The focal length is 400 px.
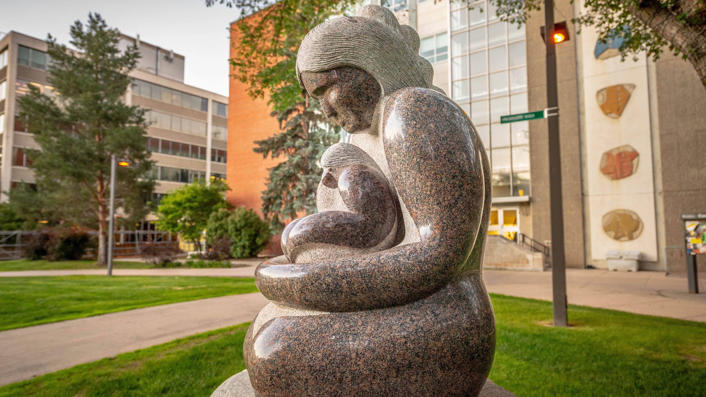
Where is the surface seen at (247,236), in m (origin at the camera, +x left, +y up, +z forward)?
(6.29, -2.29, 23.89)

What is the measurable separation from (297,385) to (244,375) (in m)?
1.12

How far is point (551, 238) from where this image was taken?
6.47 meters

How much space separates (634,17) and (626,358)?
19.3 ft

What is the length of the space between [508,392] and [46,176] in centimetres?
2739

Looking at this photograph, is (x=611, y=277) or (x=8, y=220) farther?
(x=8, y=220)

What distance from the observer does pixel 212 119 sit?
45.5 metres

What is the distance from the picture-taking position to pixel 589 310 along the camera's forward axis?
8.02m

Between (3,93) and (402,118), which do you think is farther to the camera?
(3,93)

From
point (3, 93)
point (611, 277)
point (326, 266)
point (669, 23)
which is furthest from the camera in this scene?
point (3, 93)

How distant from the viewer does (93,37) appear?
23391 mm

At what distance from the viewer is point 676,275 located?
15.2 m

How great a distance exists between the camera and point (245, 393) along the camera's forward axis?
7.65 feet

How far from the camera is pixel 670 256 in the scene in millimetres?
16375

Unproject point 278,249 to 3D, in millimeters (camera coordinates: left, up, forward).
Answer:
(5197, -3523, 27891)

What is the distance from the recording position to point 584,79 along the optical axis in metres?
18.6

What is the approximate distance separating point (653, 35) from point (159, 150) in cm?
4130

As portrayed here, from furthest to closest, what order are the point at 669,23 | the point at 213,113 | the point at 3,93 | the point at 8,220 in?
the point at 213,113, the point at 3,93, the point at 8,220, the point at 669,23

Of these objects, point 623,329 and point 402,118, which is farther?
point 623,329

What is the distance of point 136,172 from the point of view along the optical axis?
78.8 feet

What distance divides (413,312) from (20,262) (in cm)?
2937

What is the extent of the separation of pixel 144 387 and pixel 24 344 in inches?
125

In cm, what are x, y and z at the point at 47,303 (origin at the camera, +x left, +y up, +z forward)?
(696, -240, 913)
